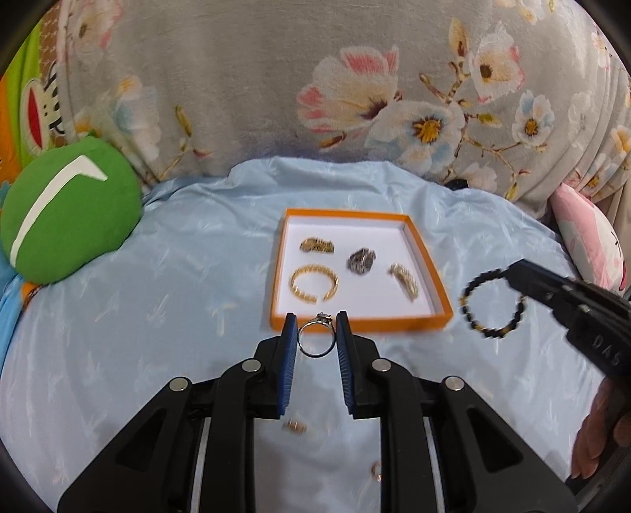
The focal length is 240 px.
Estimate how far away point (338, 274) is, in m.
0.323
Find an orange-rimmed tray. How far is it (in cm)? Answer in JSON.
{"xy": [427, 262], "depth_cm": 31.9}
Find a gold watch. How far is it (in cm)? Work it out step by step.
Position in the image: (318, 246)
Edges: (300, 243), (334, 246)
Size in the image = √((334 − 300)² + (246 − 243)²) = 34 px
True size ≈ 4.9 cm
Distance = focal length × true size ÷ size in the image = 240 × 4.9 ÷ 34 = 34.6 cm
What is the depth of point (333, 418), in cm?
18.3
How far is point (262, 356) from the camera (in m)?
0.088
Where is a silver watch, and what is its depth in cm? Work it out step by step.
Position in the image: (361, 261)
Edges: (350, 255), (372, 265)
Size in the image = √((372 − 350)² + (265 − 255)²) = 24 px
True size ≈ 3.3 cm
Distance = focal length × true size ÷ size in the image = 240 × 3.3 ÷ 24 = 33.0 cm
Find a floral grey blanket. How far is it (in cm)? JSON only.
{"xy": [316, 79], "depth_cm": 33.0}
